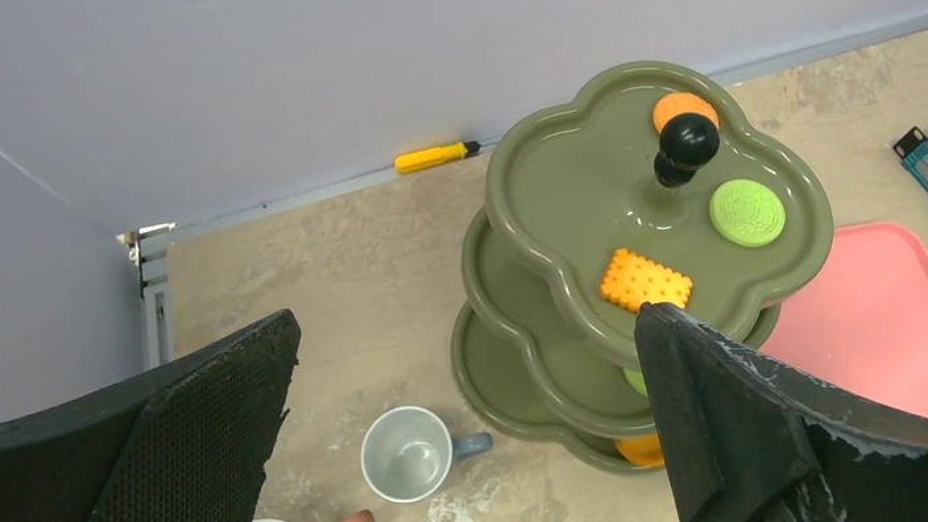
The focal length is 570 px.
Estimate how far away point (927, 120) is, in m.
0.686
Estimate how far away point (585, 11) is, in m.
0.576
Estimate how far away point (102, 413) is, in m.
0.079
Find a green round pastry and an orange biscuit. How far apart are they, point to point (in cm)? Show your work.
Green round pastry: pixel (746, 208), depth ≈ 33.8 cm
Orange biscuit: pixel (638, 281), depth ≈ 31.3 cm
Offset across the image ≈ 8.1 cm
Depth offset = 33.8 - 31.3 = 2.5 cm
Total distance = sqrt(offset across the image^2 + depth offset^2) = sqrt(8.1^2 + 2.5^2) = 8.5 cm
